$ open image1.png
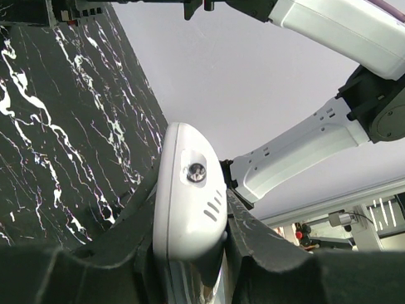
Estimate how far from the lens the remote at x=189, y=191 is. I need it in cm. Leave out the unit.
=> 8.4
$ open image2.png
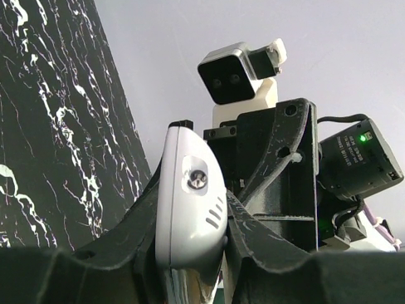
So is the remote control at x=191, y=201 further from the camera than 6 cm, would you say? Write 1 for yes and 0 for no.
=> 1
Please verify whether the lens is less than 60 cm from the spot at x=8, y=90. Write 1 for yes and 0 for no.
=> 1
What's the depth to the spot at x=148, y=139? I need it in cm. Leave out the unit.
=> 75.7
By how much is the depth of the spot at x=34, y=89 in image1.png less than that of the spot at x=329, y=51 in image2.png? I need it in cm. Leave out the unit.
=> 32.3
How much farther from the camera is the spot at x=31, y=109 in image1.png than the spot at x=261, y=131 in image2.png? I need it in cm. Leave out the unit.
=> 10.4
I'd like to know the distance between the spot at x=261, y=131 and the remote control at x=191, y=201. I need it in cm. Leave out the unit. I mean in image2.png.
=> 16.2
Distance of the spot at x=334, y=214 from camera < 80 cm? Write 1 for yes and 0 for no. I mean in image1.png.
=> 0
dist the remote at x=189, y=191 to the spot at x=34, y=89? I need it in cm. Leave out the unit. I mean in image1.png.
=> 34.0
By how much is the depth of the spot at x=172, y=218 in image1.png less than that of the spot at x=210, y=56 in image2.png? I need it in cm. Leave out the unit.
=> 18.7
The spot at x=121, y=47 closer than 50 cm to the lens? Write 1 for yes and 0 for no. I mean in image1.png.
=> 0
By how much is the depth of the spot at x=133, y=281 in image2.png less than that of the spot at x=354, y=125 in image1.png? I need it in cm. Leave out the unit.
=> 35.9
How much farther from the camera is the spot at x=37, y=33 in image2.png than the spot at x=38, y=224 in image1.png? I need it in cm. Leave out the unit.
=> 13.8
